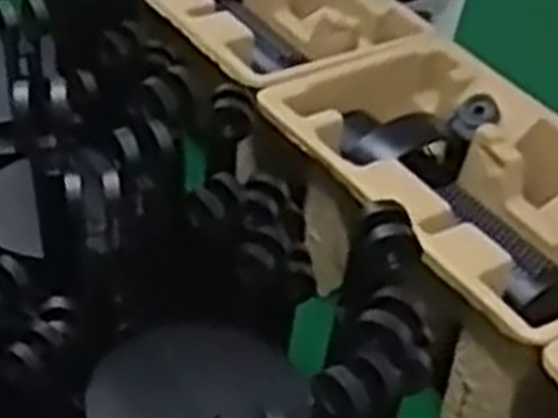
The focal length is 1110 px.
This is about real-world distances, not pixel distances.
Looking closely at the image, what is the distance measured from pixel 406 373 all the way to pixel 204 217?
114 millimetres

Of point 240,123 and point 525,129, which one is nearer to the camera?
point 240,123

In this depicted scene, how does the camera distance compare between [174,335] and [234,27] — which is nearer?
[174,335]

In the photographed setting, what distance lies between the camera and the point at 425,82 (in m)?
0.719

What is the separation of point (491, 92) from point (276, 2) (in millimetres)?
178

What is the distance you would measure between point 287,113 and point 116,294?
0.561 ft

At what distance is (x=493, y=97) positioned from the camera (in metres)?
0.672

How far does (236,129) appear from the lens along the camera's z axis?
1.759 ft

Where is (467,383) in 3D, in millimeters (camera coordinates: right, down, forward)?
(94, 89, 583)

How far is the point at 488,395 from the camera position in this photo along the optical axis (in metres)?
0.576

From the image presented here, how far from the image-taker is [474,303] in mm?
548

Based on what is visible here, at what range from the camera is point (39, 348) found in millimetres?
461

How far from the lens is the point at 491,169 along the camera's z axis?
2.133 feet

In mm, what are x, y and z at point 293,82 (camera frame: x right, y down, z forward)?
(7, -74, 657)

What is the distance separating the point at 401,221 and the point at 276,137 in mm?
234

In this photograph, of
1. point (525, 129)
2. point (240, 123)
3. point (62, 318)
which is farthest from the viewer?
point (525, 129)

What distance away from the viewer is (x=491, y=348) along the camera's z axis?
0.563m

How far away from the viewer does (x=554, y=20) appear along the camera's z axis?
3.585 ft

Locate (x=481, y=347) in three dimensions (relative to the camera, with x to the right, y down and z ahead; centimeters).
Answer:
(9.9, 6.9, 57.3)

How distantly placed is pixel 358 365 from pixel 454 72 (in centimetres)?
31.8

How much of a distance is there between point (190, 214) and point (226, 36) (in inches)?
9.15

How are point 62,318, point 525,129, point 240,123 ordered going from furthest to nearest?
point 525,129, point 240,123, point 62,318
